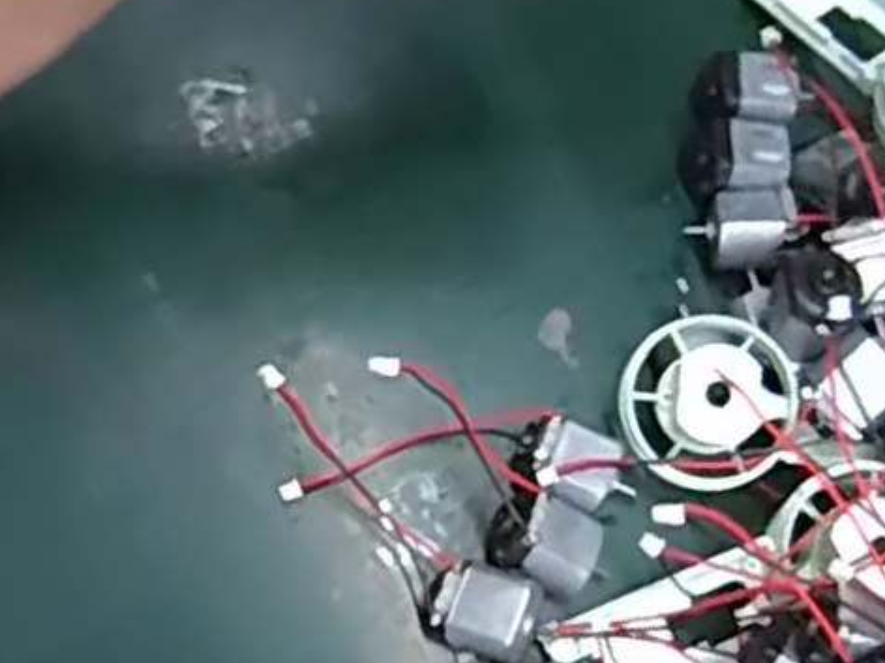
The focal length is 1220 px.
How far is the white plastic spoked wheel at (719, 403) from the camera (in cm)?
27.8
